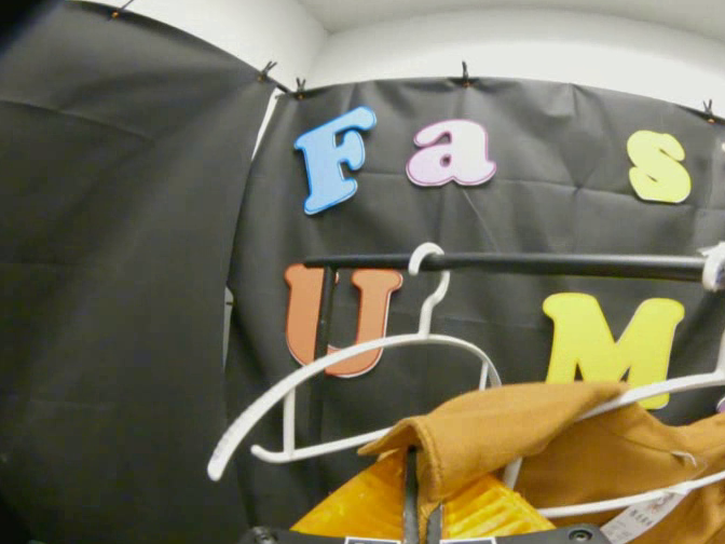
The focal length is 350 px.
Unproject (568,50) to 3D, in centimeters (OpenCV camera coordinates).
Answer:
(83.2, -119.0, 106.0)

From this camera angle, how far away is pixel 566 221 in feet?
2.14

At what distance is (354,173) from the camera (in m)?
0.86

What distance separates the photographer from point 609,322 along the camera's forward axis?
0.57 metres

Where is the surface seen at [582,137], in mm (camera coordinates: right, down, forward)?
(504, -387, 663)

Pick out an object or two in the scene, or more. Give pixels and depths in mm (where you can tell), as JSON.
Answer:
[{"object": "dark rail", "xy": [578, 268], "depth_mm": 197}, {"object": "brown garment", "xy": [653, 463], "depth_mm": 104}, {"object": "pale tag", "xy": [637, 518]}]

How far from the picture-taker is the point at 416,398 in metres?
0.69

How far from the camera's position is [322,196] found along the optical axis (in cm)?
88.5

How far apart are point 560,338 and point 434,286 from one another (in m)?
0.29

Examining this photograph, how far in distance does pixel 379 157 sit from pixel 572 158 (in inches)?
18.67

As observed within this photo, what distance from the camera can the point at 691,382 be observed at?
11.6 cm

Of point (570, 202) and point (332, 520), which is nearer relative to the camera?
point (332, 520)

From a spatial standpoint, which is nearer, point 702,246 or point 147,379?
point 702,246

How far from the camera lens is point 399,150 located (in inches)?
32.80

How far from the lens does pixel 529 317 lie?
2.108 ft

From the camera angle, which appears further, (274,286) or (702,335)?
(274,286)

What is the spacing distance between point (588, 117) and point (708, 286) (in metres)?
0.80

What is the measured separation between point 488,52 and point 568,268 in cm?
160.9
